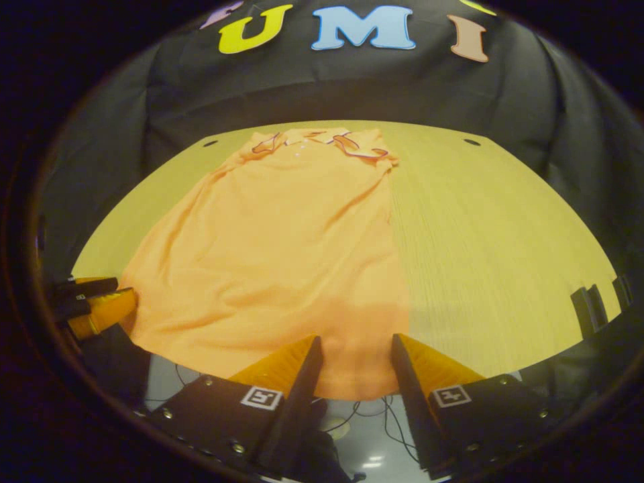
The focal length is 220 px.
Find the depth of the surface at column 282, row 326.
approximately 15.4 cm
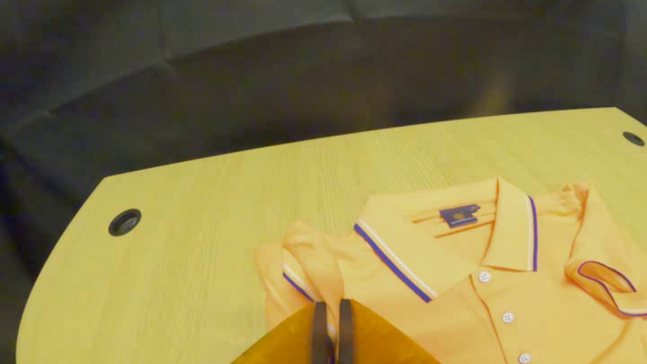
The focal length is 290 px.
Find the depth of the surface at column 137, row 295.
approximately 21.4 cm
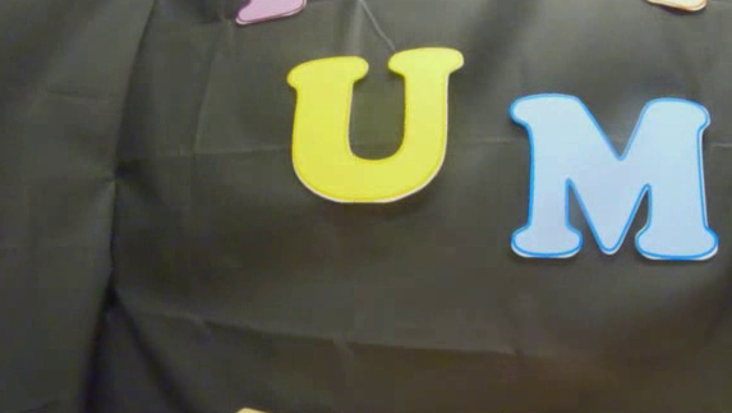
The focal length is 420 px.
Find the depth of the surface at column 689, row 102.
approximately 52.7 cm
